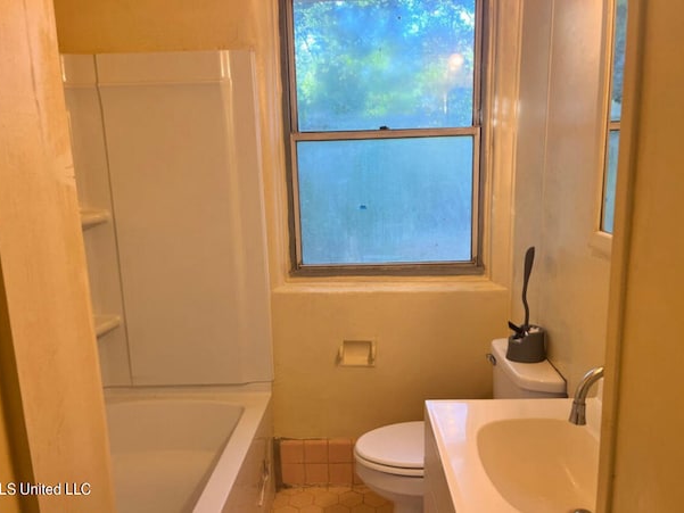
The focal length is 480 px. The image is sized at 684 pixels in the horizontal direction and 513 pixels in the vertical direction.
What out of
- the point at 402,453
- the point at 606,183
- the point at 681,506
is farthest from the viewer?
the point at 402,453

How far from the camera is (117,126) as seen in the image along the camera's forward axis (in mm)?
1860

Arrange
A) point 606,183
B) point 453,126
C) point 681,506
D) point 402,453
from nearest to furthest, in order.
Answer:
point 681,506, point 606,183, point 402,453, point 453,126

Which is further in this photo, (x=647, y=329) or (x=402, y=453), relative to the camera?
(x=402, y=453)

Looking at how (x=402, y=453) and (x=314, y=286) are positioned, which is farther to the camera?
(x=314, y=286)

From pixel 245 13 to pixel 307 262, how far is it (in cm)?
102

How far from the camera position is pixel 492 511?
869 mm

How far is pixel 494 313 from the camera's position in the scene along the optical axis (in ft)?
6.46

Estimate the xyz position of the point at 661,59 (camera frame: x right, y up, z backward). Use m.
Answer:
(0.29, 0.18, -0.43)

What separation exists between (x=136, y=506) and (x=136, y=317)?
72cm

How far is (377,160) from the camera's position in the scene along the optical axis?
6.65ft

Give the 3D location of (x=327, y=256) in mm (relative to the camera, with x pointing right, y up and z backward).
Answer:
(-66, 0, -2128)

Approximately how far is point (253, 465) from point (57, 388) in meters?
1.32

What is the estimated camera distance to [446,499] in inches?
38.8

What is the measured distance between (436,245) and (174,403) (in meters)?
1.31

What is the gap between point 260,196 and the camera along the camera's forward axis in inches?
74.5

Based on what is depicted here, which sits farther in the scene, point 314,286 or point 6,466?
point 314,286

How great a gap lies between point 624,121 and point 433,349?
5.29ft

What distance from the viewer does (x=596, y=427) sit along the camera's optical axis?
1.11 metres

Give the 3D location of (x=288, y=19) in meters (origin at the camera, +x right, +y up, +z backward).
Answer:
(-0.22, 0.97, -1.95)

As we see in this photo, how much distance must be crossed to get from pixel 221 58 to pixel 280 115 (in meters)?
0.32

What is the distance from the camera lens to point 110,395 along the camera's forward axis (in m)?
2.07

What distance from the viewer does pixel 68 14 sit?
1841mm
